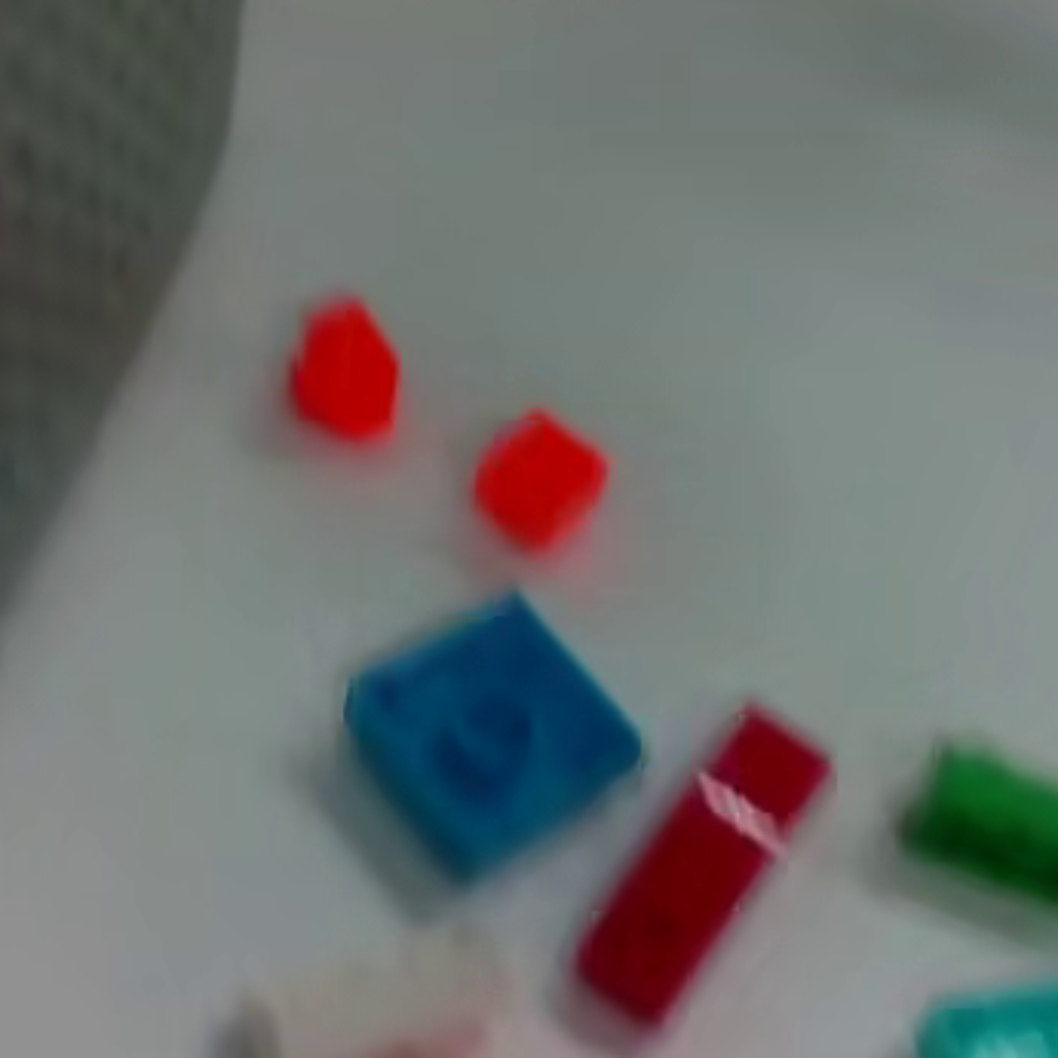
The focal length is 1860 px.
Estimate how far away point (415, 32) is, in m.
0.377
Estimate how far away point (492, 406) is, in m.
0.316
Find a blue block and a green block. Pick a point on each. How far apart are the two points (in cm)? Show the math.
Blue block: pixel (483, 728), depth ≈ 26.6 cm
Green block: pixel (1056, 841), depth ≈ 26.5 cm
Offset across the image ≈ 8.2 cm
Depth offset = 26.6 − 26.5 = 0.1 cm
Straight-line distance = √(offset across the image² + depth offset²) = √(8.2² + 0.1²) = 8.2 cm
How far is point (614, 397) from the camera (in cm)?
32.3
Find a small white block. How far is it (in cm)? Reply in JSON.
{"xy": [387, 1028], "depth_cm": 22.7}
